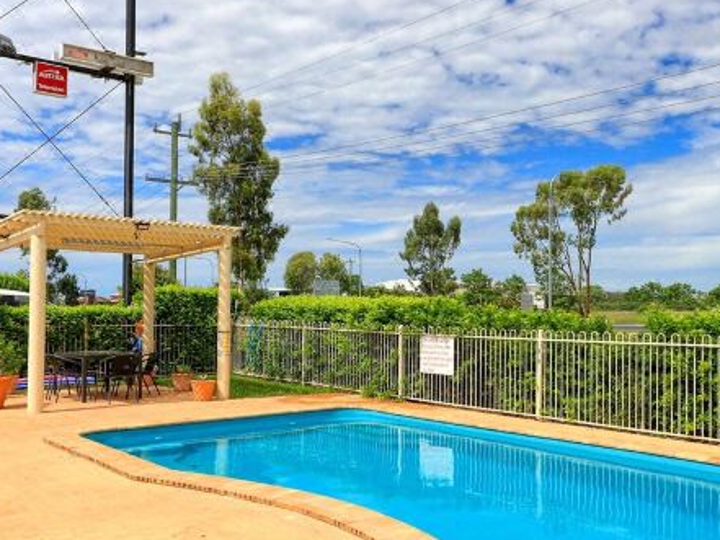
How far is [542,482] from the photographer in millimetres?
9063

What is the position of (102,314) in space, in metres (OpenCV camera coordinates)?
(-5.66, 0.97, 18.16)

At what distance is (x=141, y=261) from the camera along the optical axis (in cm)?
1819

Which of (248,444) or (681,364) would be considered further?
(248,444)

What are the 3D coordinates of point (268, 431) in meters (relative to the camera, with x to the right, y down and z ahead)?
(-1.40, 2.63, 12.87)

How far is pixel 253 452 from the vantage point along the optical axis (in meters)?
11.3

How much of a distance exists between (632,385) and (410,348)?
4632 millimetres

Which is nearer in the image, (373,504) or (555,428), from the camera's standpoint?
(373,504)

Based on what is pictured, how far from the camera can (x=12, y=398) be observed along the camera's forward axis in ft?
49.8

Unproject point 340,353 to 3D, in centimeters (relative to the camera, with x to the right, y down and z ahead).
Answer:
(-31, 170, 1592)

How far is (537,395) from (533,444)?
4.07 ft

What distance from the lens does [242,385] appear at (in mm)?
17069

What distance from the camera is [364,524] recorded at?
6.19 metres

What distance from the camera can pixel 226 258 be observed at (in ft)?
50.5

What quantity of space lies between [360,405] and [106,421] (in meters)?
4.16

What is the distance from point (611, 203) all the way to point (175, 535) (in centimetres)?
3859

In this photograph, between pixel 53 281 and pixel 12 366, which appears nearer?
pixel 12 366

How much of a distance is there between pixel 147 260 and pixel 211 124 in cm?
941

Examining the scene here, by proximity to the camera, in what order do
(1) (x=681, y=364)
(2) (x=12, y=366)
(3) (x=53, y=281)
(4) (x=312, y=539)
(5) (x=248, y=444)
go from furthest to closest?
(3) (x=53, y=281) → (2) (x=12, y=366) → (5) (x=248, y=444) → (1) (x=681, y=364) → (4) (x=312, y=539)

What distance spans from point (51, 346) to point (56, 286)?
2020 cm

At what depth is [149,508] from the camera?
23.3ft

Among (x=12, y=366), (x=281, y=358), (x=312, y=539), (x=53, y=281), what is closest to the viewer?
(x=312, y=539)

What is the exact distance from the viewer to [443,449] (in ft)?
36.7
